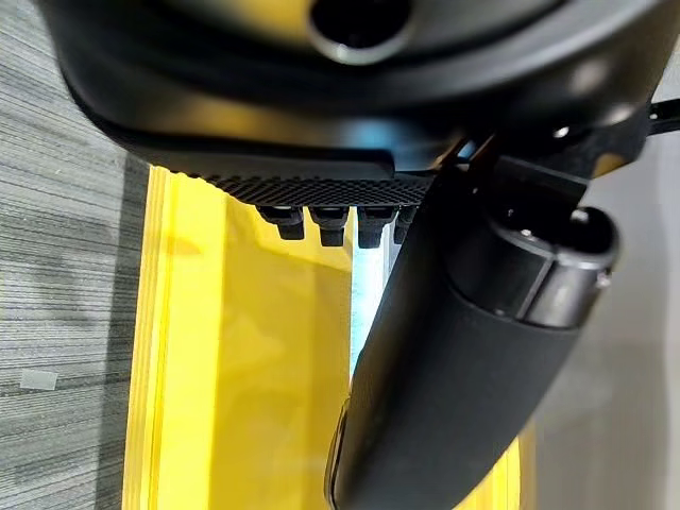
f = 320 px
> How far away from the viewer does the spot at <112, 238> sit? (in cm) Tell me briefly.
The spot at <112, 238> sits about 49.2 centimeters away.
> depth from camera for the spot at <425, 243>
(in cm) Tell me briefly.
Around 6.7 centimeters.
> Pick the farther one: the spot at <430, 313> or the spot at <227, 248>. Tell me briefly.
That's the spot at <227, 248>.
> how far away is the spot at <28, 63> from the camera in this shot
(in cm) Tell me briefly.
The depth is 42.2 centimeters.
> Depth-wise, the spot at <351, 417> or the spot at <123, 315>: which comes first? Tell me briefly.
That would be the spot at <351, 417>.
> Measure how far the spot at <28, 63> and the spot at <227, 248> are from each other. (in cm) Tell me briefly.
approx 36.2 centimeters
